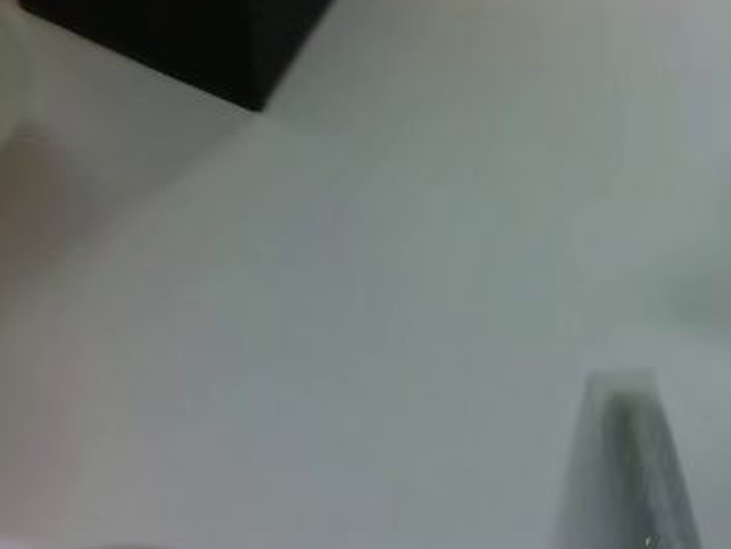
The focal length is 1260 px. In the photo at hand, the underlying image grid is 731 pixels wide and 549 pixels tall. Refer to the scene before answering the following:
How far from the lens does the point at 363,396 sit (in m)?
0.28

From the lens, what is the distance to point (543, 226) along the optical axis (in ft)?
0.98

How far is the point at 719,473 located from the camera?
27.3 cm

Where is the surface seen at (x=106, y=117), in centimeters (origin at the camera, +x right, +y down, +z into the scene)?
(-6.4, -3.9, 31.5)

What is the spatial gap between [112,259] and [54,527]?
0.06m

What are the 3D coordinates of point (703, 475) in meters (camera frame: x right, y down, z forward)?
(0.073, 0.044, 0.272)

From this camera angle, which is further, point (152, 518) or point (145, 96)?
point (145, 96)

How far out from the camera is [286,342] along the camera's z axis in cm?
28.8

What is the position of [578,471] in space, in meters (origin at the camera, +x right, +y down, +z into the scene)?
(0.046, 0.043, 0.273)

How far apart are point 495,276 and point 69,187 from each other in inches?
4.10

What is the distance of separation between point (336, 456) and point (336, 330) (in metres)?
0.03

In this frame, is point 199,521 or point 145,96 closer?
point 199,521

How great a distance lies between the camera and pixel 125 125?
1.030ft

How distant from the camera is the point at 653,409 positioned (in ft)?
0.92

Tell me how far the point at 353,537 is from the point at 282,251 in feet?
0.23

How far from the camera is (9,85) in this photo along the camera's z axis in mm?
267

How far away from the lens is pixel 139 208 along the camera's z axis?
30.4 cm

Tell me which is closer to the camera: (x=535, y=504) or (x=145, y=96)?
(x=535, y=504)

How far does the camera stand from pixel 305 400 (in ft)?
0.93

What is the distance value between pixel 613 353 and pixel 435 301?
4.2cm

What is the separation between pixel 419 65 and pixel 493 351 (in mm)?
81
